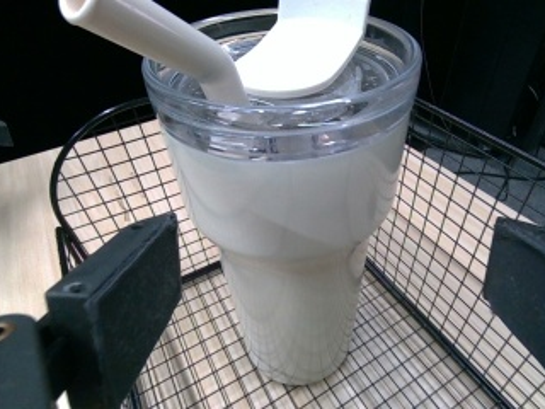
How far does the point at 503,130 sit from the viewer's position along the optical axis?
55.76 inches

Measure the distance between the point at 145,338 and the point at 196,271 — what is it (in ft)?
0.816

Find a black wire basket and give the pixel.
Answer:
(447, 247)

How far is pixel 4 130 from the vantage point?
0.368m

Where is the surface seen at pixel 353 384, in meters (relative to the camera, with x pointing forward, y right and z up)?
(0.245, 0.055, -0.121)

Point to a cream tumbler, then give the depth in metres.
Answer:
[293,222], 0.122 metres

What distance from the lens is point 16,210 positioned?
413 millimetres

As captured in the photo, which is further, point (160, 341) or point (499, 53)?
point (499, 53)

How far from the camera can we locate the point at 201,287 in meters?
0.316

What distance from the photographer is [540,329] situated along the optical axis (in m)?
0.073

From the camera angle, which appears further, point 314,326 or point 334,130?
point 314,326

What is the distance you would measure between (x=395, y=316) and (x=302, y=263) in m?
0.175

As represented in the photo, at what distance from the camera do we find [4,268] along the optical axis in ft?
1.151

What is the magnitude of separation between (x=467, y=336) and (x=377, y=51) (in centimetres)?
22.1

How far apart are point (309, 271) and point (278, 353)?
0.087m

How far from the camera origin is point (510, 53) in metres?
1.280

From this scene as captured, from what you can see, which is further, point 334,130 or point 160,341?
point 160,341

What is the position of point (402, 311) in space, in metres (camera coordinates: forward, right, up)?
(0.282, 0.102, -0.083)

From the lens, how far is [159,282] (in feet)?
0.276
